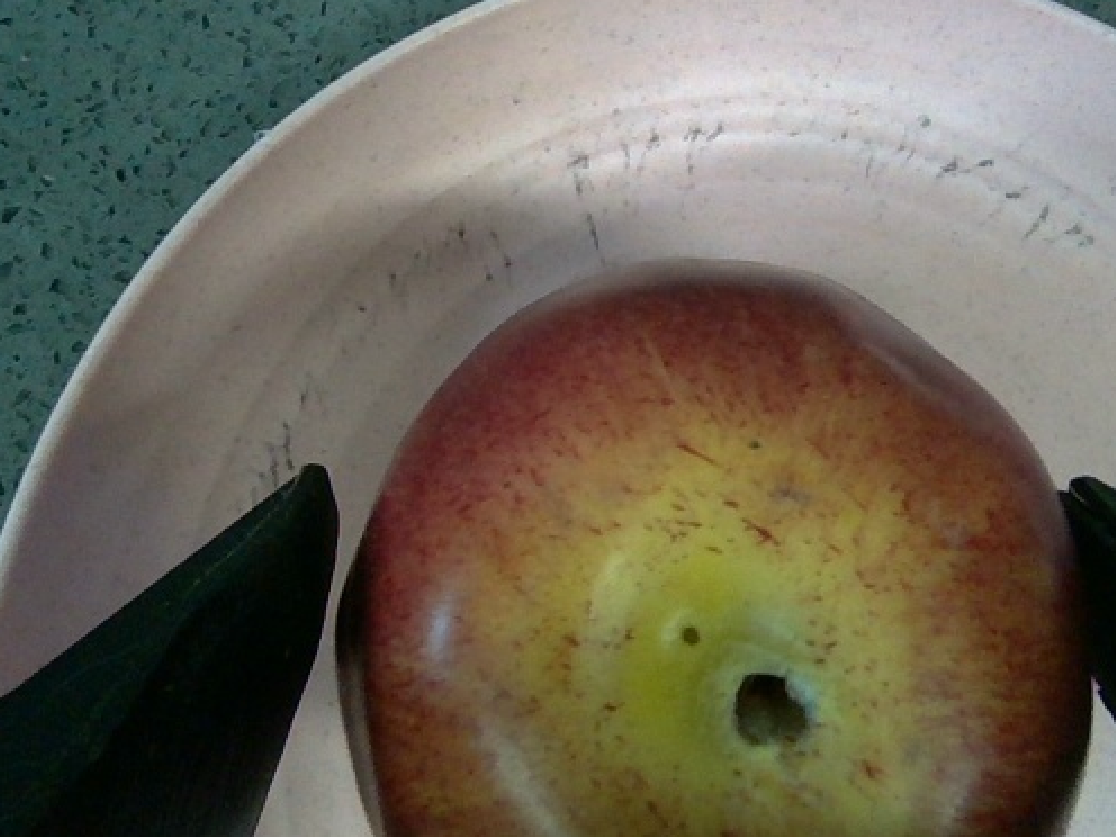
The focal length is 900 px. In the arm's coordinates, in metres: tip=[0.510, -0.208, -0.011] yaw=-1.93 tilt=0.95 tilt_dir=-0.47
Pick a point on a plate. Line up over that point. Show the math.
Plate: pixel (914, 133)
Spot straight below the gripper: (684, 505)
Offset right in the image ≈ 0.050 m
Offset up in the image ≈ 0.074 m
Image right, in the arm's axes = (cos(yaw), sin(yaw)) = (cos(-1.93), sin(-1.93)) = (-0.352, -0.936)
Image up, in the arm's axes = (-sin(yaw), cos(yaw)) = (0.936, -0.352)
Move = offset right * image right + offset up * image up = 0.050 * (-0.352, -0.936) + 0.074 * (0.936, -0.352) = (0.052, -0.073) m
New position = tip + move = (0.510, -0.208) + (0.052, -0.073) = (0.562, -0.281) m
Distance to move = sqrt(0.052^2 + (-0.073)^2) = 0.090 m
Lined up to begin with (within 0.02 m)? 0.090 >= 0.02, so no
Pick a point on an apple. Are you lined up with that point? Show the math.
Apple: pixel (714, 563)
Spot straight below the gripper: (684, 505)
Offset right in the image ≈ -0.006 m, ignoring height (the point only appears right of the landing spot because of the viewpoint)
Offset up in the image ≈ -0.011 m
Image right, in the arm's axes = (cos(yaw), sin(yaw)) = (cos(-1.93), sin(-1.93)) = (-0.352, -0.936)
Image up, in the arm's axes = (-sin(yaw), cos(yaw)) = (0.936, -0.352)
Move = offset right * image right + offset up * image up = -0.006 * (-0.352, -0.936) + (-0.011) * (0.936, -0.352) = (-0.008, 0.009) m
New position = tip + move = (0.510, -0.208) + (-0.008, 0.009) = (0.502, -0.199) m
Distance to move = sqrt((-0.008)^2 + 0.009^2) = 0.012 m
Lined up (within 0.02 m)? 0.012 < 0.02, so yes
